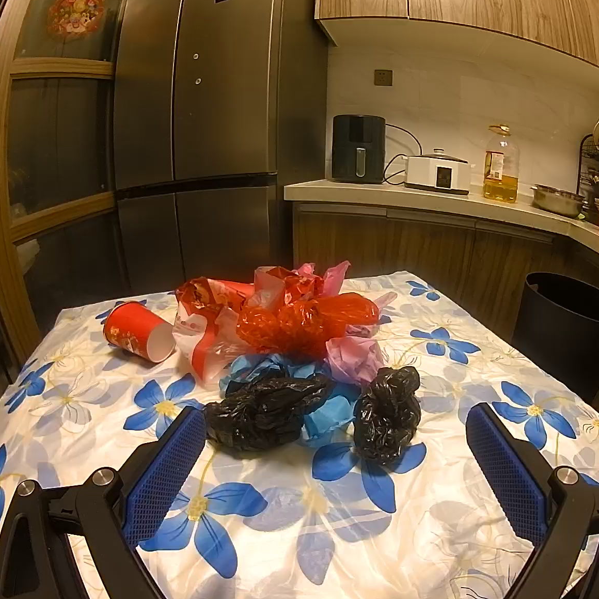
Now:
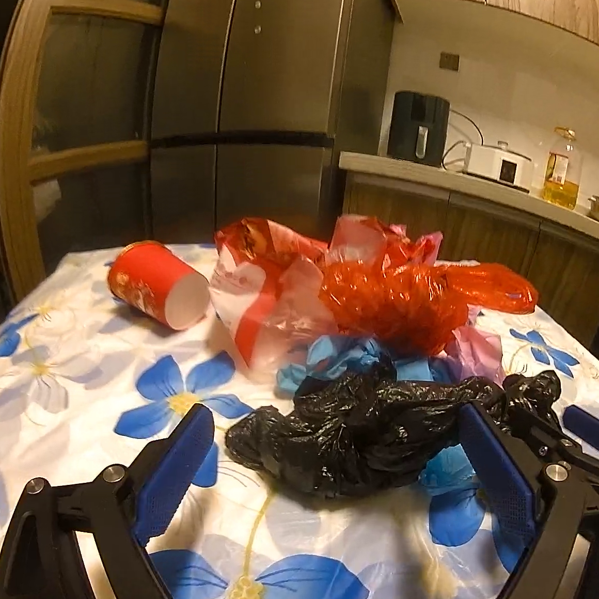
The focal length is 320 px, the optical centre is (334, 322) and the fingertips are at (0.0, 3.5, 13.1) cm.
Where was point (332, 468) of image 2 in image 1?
[242, 430]
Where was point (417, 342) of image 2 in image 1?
[304, 352]
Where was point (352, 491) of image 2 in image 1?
[256, 444]
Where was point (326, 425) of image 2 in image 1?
[237, 406]
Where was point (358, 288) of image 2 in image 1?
[256, 324]
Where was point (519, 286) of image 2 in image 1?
[368, 305]
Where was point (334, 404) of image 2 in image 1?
[244, 395]
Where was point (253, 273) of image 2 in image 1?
[199, 320]
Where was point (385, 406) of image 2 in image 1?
[258, 393]
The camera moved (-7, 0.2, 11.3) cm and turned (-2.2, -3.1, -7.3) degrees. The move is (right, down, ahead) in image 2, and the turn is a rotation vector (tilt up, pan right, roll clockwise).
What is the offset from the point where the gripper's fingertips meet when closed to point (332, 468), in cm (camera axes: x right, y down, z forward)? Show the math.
Match in image 1: (242, 430)
Lens distortion: too large to triangulate
Depth ≈ 13.0 cm
Right of the camera ≈ -0.1 cm
Down from the camera ≈ 6.4 cm
Offset = (right, down, depth) - fingertips = (-0.1, 6.4, 13.0) - (0.0, 3.5, 13.1) = (-0.1, 2.9, -0.1) cm
Between the fingers? no
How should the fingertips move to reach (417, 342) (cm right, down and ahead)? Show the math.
Match in image 1: (304, 352)
Lens distortion: small
Without the rotation = (304, 352) rotated by (2.2, 3.1, 7.3) degrees = (319, 337)
Shift in x = 319 - 417 = -98 px
Pixels from centre = 319 - 334 = -15 px
Depth = (focal length · move right - pixels from centre · move ahead) / shift = (320 · (-7) - (-15) · 11.3) / (-98) = (-2240 - (-169.5)) / (-98) = -2070.5 / (-98) = 21.1 cm
Right of the camera = (x - centre x) · depth / focal length = (417 - 334) · 21.1 / 320 = 5.5 cm
Down from the camera = (y - centre y) · depth / focal length = (342 - 322) · 21.1 / 320 = 1.3 cm
Offset = (right, down, depth) - fingertips = (5.5, 1.3, 21.1) - (0.0, 3.5, 13.1) = (5.5, -2.2, 8.0) cm
Between the fingers? no
